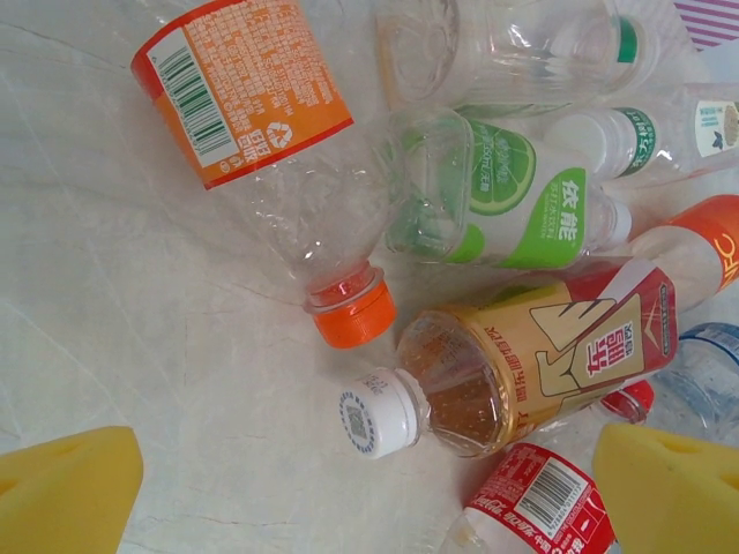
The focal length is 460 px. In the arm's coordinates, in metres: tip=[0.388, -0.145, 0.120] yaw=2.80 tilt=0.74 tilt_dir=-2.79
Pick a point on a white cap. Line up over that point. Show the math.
White cap: at (379, 416)
Going straight down, the gripper lands at: (217, 368)
Offset right in the picture ≈ 0.042 m
Offset up in the picture ≈ -0.015 m
Picture right, in the arm's axes = (cos(yaw), sin(yaw)) = (cos(2.80), sin(2.80)) = (-0.942, 0.335)
Picture up, in the arm's axes = (-sin(yaw), cos(yaw)) = (-0.335, -0.942)
Move = offset right × picture right + offset up × picture up = 0.042 × (-0.942, 0.335) + (-0.015) × (-0.335, -0.942) = (-0.035, 0.028) m
Target = tip + move = (0.388, -0.145) + (-0.035, 0.028) = (0.353, -0.117) m
Length of the move = √((-0.035)² + 0.028²) = 0.045 m
Lined up to begin with (within 0.02 m)? 0.045 ≥ 0.02, so no
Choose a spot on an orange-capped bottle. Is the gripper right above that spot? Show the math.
Orange-capped bottle: at (248, 104)
Going straight down, the gripper lands at: (217, 368)
Offset right in the picture ≈ -0.010 m, ignoring height (the point only appears right of the landing spot because of the viewpoint)
Offset up in the picture ≈ 0.080 m
Picture right, in the arm's axes = (cos(yaw), sin(yaw)) = (cos(2.80), sin(2.80)) = (-0.942, 0.335)
Picture up, in the arm's axes = (-sin(yaw), cos(yaw)) = (-0.335, -0.942)
Move = offset right × picture right + offset up × picture up = -0.010 × (-0.942, 0.335) + 0.080 × (-0.335, -0.942) = (-0.017, -0.079) m
Target = tip + move = (0.388, -0.145) + (-0.017, -0.079) = (0.371, -0.224) m
Length of the move = √((-0.017)² + (-0.079)²) = 0.081 m
Lined up (within 0.02 m)? 0.081 ≥ 0.02, so no
